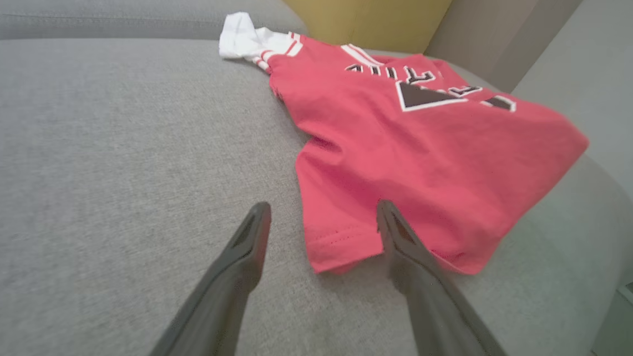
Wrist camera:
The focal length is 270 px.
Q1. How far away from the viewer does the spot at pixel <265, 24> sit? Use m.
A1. 0.538

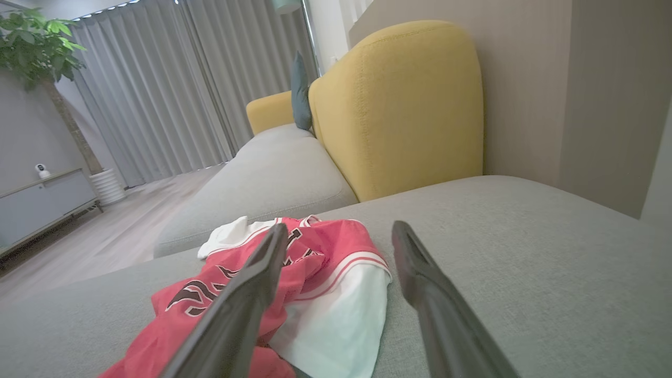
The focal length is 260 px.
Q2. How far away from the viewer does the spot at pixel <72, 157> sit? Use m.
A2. 2.808

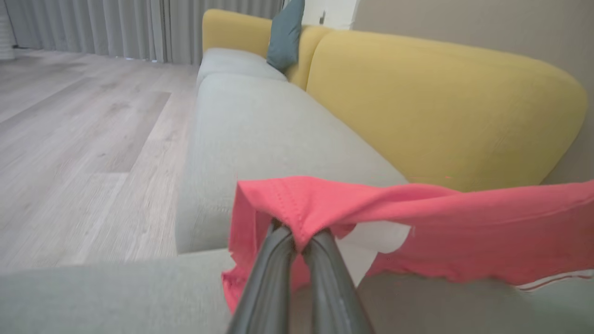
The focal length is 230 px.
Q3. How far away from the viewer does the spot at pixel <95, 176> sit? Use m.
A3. 0.877

